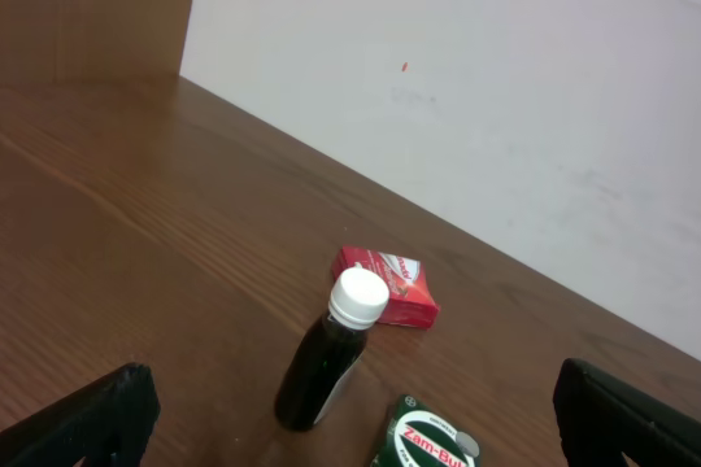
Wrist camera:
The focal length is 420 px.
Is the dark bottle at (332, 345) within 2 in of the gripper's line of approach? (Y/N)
N
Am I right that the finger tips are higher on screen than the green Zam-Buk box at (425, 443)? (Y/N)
Y.
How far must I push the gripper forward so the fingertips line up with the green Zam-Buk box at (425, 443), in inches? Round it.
The axial distance from the jaws to the green Zam-Buk box at (425, 443) is 4 in.
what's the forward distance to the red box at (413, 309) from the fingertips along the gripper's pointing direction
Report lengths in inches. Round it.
The fingertips would draw level with the red box at (413, 309) after a forward move of 9 in.
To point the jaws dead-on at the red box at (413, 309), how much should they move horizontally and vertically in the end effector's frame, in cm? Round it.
The alignment correction needed for the red box at (413, 309) in gripper coordinates is 6 cm right and 15 cm down.
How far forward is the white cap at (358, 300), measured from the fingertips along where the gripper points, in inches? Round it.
Along where the gripper points, the separation between its tips and the white cap at (358, 300) is 4 in.
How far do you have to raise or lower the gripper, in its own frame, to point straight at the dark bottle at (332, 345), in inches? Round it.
For the arm to point straight at the dark bottle at (332, 345), its up/down shift in the gripper's frame is 3 in down.
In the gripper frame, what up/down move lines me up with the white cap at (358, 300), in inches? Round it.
For the arm to point straight at the white cap at (358, 300), its up/down shift in the gripper's own frame is 2 in down.
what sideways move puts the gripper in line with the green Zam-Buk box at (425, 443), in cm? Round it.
The horizontal offset in the image from the tool tip to the green Zam-Buk box at (425, 443) is 5 cm right.
